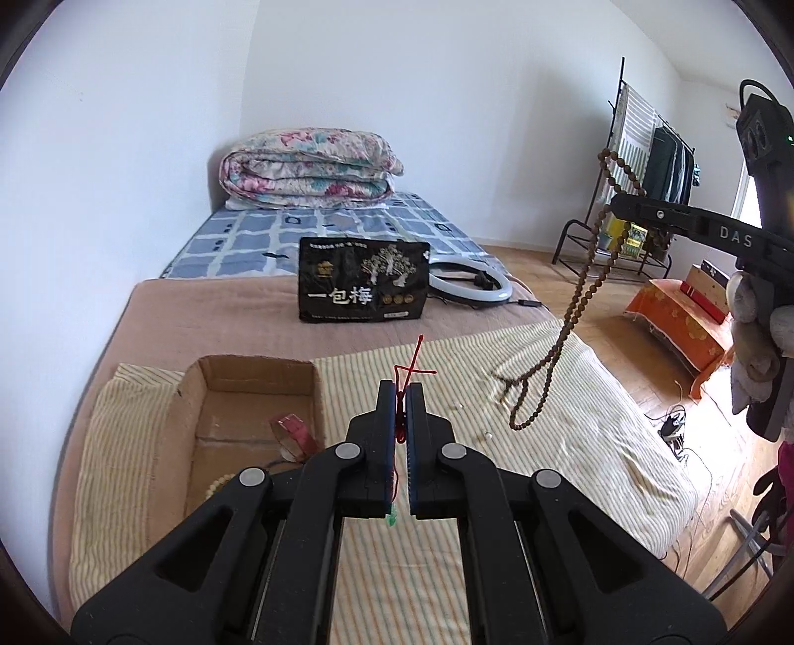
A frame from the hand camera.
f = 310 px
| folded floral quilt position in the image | (x=312, y=169) |
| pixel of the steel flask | not in the image |
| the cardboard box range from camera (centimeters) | 34.6 |
